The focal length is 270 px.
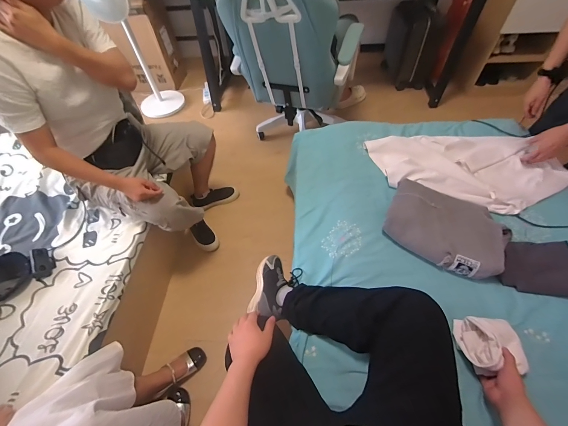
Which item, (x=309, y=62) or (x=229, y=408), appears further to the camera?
(x=309, y=62)

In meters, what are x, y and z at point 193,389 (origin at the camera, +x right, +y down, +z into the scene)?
(-0.348, 0.680, 1.058)

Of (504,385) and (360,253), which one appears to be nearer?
(504,385)

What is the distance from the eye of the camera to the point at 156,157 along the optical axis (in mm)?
1188

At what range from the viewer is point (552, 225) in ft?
3.290

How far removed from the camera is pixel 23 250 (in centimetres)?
102.9

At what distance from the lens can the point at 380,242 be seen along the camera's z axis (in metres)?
0.942

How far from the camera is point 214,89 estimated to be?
2169 millimetres

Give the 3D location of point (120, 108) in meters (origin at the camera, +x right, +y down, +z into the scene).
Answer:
(-0.635, -0.405, 1.065)

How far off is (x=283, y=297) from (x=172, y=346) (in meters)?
0.653

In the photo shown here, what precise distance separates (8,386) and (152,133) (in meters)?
0.952

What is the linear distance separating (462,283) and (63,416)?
3.686ft

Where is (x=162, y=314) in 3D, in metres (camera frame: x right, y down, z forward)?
(-0.556, 0.462, 1.257)

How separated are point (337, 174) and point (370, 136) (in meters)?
0.303

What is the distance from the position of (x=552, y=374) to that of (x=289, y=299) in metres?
0.734

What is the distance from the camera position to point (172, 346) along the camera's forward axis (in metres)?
1.175

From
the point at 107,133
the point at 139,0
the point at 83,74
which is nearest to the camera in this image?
the point at 83,74

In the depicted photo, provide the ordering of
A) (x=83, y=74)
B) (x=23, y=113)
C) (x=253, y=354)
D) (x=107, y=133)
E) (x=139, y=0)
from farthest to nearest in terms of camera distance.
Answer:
1. (x=139, y=0)
2. (x=107, y=133)
3. (x=83, y=74)
4. (x=23, y=113)
5. (x=253, y=354)

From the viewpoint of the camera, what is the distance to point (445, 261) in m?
0.855

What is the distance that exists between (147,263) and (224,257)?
0.357m

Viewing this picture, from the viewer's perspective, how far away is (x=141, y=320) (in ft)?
3.871

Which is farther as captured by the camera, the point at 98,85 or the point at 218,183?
the point at 218,183

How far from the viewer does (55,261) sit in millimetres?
1006
